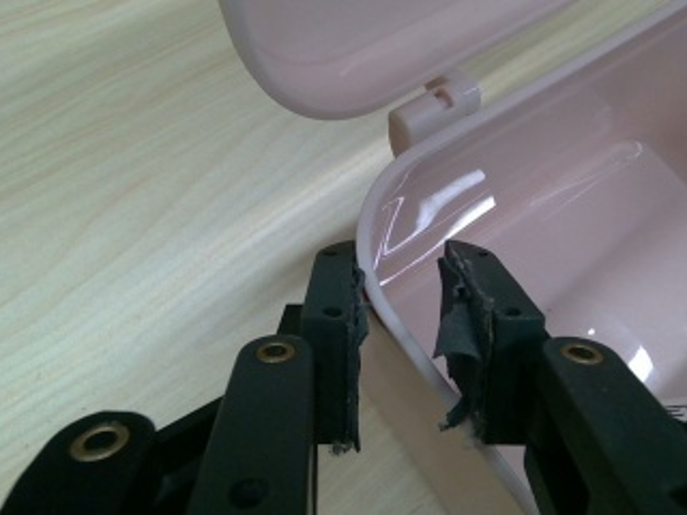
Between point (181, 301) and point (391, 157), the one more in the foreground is point (181, 301).
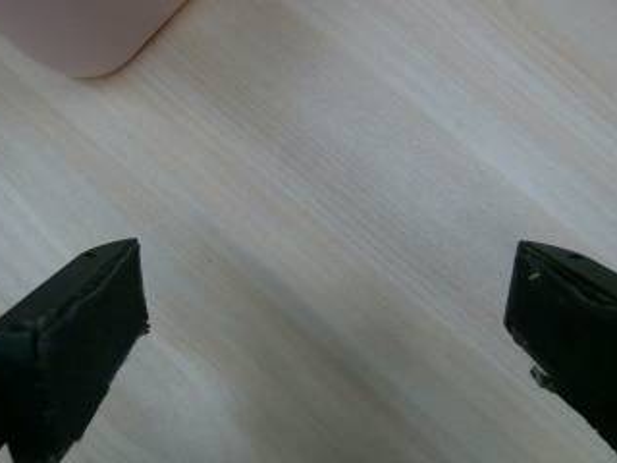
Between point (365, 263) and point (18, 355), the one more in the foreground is point (18, 355).
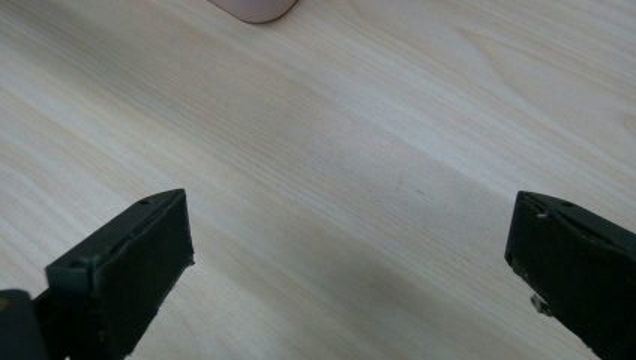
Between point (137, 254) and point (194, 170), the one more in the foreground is point (137, 254).
